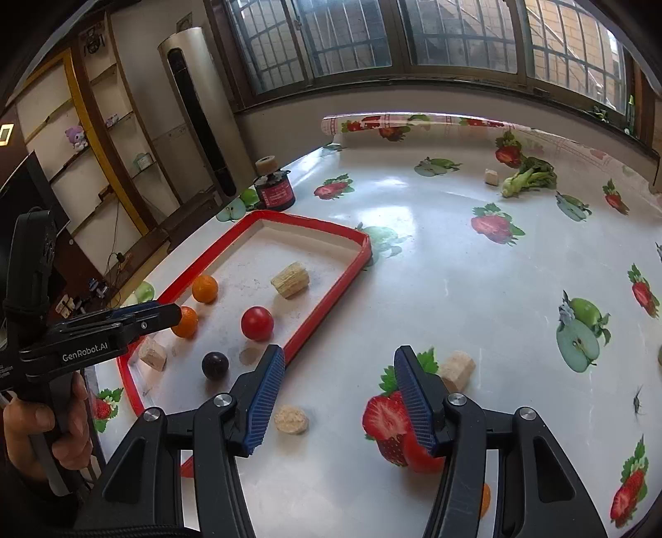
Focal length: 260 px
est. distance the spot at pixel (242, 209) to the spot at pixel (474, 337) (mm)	414
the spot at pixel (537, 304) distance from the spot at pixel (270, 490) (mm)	289
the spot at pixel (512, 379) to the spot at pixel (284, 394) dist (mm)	190
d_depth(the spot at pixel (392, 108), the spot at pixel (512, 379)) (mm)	918
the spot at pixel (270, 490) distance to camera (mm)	143
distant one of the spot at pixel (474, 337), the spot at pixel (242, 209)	spot at pixel (242, 209)
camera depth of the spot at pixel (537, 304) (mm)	195
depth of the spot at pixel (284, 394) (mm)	199
